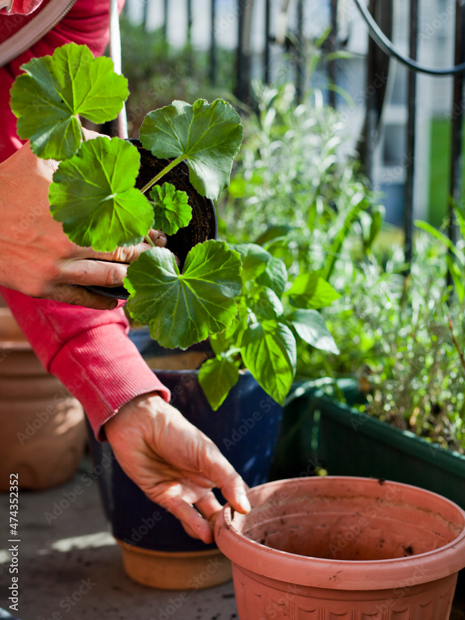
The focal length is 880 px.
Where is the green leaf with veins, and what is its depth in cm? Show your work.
Pixel: (65, 98)
Opposite edges: (20, 137), (111, 60)
Apparent span = sqrt((111 - 20)^2 + (137 - 60)^2) = 119 px
Real span ≈ 8.8 cm
Depth = focal length * real span / apparent span = 880 * 8.8 / 119 = 65.1 cm
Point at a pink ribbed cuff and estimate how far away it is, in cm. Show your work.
Pixel: (105, 372)
Opposite edges: (66, 343), (168, 401)
Apparent span = sqrt((168 - 66)^2 + (401 - 343)^2) = 117 px
Real span ≈ 12.6 cm
Depth = focal length * real span / apparent span = 880 * 12.6 / 117 = 94.8 cm
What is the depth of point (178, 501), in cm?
89.9
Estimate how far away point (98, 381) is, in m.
0.928
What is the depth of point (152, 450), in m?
0.923
